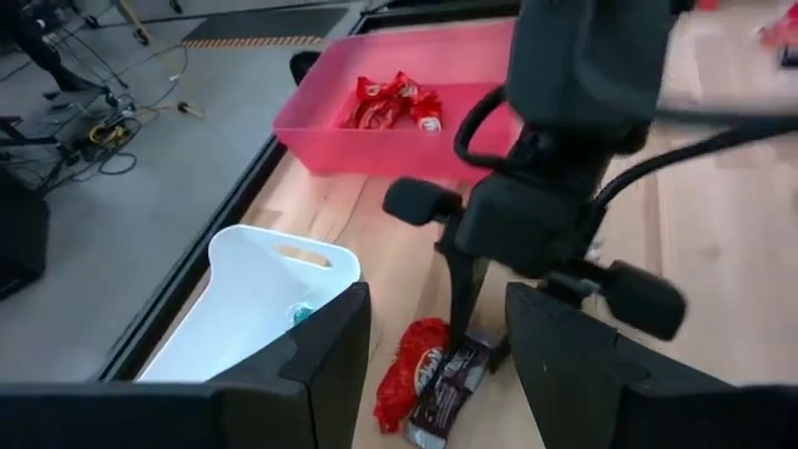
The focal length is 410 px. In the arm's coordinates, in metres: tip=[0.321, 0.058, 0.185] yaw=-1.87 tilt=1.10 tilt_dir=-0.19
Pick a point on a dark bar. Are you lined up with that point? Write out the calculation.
Dark bar: pixel (439, 382)
Going straight down, the gripper lands: below the image
Offset right in the image ≈ -0.025 m
Offset up in the image ≈ 0.047 m
Image right, in the arm's axes = (cos(yaw), sin(yaw)) = (cos(-1.87), sin(-1.87)) = (-0.295, -0.956)
Image up, in the arm's axes = (-sin(yaw), cos(yaw)) = (0.956, -0.295)
Move = offset right · image right + offset up · image up = -0.025 · (-0.295, -0.956) + 0.047 · (0.956, -0.295) = (0.052, 0.010) m
Target = tip + move = (0.321, 0.058) + (0.052, 0.010) = (0.373, 0.068) m
Length of the move = √(0.052² + 0.010²) = 0.053 m
Lined up (within 0.02 m)? 0.053 ≥ 0.02, so no
